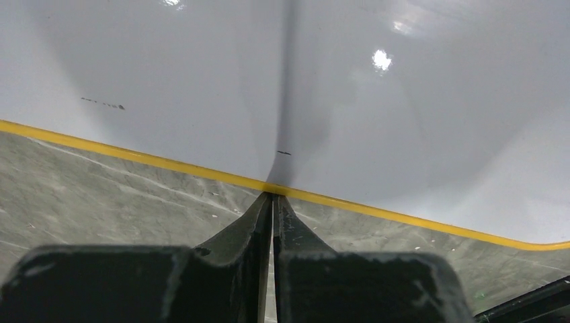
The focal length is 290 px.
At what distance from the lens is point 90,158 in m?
0.14

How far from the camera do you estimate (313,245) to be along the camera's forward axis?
8.1 centimetres

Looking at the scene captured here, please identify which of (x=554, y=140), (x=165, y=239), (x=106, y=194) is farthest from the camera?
(x=165, y=239)

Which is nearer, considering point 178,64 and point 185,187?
point 178,64

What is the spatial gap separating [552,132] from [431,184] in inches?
1.93

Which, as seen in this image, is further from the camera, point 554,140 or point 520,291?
point 520,291

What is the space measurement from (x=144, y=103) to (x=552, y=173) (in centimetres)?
17.8

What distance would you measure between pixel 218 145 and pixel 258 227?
0.152 feet

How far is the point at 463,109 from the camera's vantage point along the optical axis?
10.9 centimetres

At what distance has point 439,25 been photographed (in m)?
0.09

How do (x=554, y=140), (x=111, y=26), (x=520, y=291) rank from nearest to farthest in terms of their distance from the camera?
1. (x=111, y=26)
2. (x=554, y=140)
3. (x=520, y=291)

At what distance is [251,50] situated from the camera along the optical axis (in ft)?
0.31

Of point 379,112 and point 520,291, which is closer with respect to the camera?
point 379,112

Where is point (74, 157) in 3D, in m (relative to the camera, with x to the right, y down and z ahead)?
(-0.098, -0.003, 0.134)

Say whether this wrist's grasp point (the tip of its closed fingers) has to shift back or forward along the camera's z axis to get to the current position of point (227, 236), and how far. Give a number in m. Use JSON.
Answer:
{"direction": "back", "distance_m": 0.061}

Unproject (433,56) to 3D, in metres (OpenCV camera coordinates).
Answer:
(0.049, -0.035, 0.095)

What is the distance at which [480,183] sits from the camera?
0.14 m

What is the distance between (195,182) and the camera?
144 mm

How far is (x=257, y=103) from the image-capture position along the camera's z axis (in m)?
0.11

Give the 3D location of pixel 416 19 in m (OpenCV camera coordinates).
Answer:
(0.040, -0.043, 0.087)

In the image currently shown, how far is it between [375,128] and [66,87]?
12.0cm

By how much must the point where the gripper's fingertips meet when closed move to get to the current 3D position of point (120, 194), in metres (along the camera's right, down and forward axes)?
(-0.081, -0.001, 0.004)

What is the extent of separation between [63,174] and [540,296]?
13.00 inches

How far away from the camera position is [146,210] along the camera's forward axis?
164 mm

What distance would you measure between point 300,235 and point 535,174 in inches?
4.65

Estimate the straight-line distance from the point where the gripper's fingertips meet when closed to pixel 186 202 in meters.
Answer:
0.05

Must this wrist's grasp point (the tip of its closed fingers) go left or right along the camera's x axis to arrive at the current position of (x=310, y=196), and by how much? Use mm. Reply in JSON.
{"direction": "right", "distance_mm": 19}
